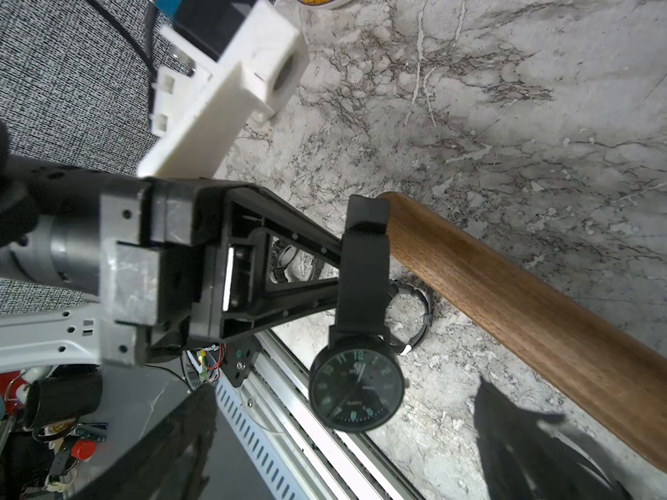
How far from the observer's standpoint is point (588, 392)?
6.51 inches

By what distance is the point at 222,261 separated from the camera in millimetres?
122

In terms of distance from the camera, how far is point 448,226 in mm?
223

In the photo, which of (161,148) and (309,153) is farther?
(309,153)

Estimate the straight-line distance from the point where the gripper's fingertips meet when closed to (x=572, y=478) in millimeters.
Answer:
60

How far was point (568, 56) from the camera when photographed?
0.27 m

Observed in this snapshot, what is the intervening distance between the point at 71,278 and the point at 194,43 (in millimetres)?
107

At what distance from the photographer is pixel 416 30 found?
1.233 ft

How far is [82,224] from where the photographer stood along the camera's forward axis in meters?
0.12

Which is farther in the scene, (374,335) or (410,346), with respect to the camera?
(410,346)

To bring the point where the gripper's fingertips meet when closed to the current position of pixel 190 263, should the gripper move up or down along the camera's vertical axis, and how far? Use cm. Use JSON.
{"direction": "up", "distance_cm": 4.4}

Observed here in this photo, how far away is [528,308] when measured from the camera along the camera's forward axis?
0.609 ft

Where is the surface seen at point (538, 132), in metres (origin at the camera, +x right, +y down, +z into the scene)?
(0.211, -0.112, 0.274)

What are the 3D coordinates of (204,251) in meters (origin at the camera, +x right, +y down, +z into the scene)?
(-0.055, 0.001, 0.122)

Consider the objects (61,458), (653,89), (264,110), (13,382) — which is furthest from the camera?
(13,382)

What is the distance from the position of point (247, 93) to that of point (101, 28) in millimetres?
581

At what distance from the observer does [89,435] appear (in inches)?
24.91

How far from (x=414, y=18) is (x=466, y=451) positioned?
0.49 m

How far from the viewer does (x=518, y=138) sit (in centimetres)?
28.3

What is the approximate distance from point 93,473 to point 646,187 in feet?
3.18

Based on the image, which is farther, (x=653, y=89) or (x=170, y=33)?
(x=653, y=89)

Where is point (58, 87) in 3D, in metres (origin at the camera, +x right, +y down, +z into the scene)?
(-0.457, -0.252, 0.480)

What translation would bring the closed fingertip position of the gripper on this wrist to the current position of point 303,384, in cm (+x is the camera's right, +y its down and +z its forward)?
(-4.3, 11.5, 27.6)

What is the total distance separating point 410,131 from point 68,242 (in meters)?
0.34

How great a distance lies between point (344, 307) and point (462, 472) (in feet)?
0.79

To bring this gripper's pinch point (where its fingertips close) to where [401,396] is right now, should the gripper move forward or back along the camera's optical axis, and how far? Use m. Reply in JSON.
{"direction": "forward", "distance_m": 0.030}

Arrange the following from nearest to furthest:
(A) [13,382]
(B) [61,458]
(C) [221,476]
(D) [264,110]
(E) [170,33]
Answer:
(E) [170,33] → (D) [264,110] → (C) [221,476] → (B) [61,458] → (A) [13,382]
